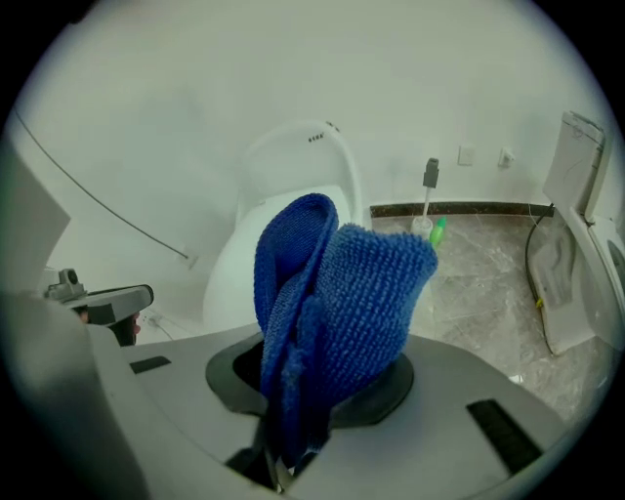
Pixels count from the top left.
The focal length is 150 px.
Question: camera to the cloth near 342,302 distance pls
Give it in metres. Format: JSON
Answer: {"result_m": 0.053}

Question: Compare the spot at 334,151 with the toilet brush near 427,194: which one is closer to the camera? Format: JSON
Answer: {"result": "spot at 334,151"}

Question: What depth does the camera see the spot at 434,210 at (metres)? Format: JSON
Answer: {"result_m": 0.703}

